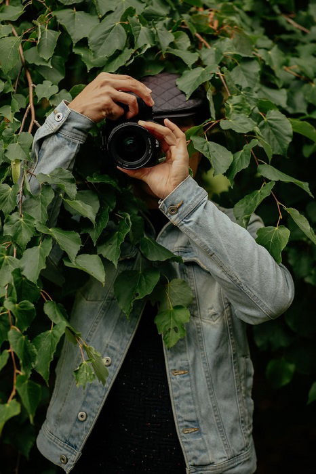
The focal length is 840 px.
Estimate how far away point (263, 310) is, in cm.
146.6
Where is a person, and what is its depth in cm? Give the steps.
Pixel: (141, 368)
Edges: (144, 84), (171, 471)
Apparent size = √((171 - 144)² + (471 - 84)²) = 388 px
True size ≈ 72.8 cm
Distance = focal length × true size / apparent size = 840 × 72.8 / 388 = 157.6 cm
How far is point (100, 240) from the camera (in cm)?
153.2
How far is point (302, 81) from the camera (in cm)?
186.9
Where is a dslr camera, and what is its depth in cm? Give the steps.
Pixel: (131, 139)
Edges: (127, 93), (133, 168)
Apparent size = √((133 - 127)² + (168 - 93)²) = 75 px
True size ≈ 13.5 cm
Distance = focal length × true size / apparent size = 840 × 13.5 / 75 = 151.2 cm
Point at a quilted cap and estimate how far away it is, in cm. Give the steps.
Pixel: (173, 97)
Edges: (140, 80), (201, 111)
Apparent size = √((201 - 140)² + (111 - 80)²) = 68 px
True size ≈ 12.5 cm
Distance = focal length × true size / apparent size = 840 × 12.5 / 68 = 154.4 cm
